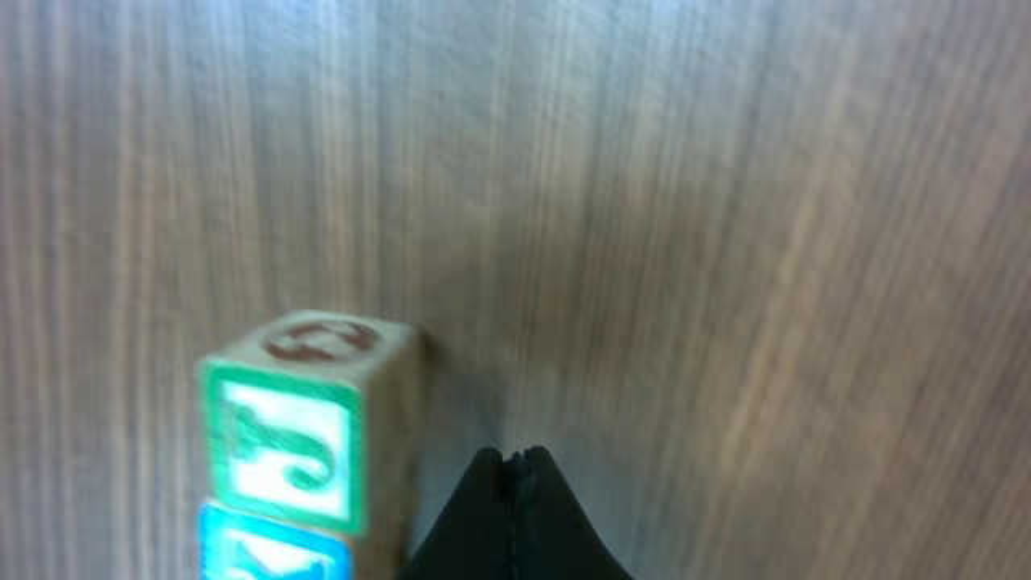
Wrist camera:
width across the green-faced cube at (313, 384) (mm): 39
the green-faced cube at (313, 384) camera range (mm): 86
